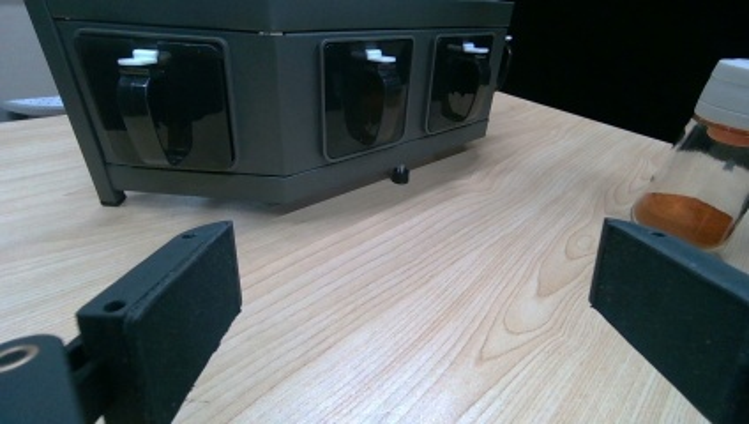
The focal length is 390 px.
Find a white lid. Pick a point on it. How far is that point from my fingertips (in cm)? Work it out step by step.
Where the fingertips would meet: pixel (407, 238), depth ≈ 11.4 cm
White lid: pixel (721, 108), depth ≈ 24.7 cm
Ahead = object depth − fingertip depth = 24.7 − 11.4 = 13.3 cm
Right of the fingertips ≈ 21.6 cm
Down from the fingertips ≈ -7.5 cm
Total distance = √(ahead² + right² + down²) = √(13.3² + 21.6² + (-7.5)²) = 26.5 cm
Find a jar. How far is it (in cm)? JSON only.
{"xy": [689, 205], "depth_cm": 26.9}
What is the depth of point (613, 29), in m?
0.837
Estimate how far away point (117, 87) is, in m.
0.218
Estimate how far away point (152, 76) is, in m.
0.221
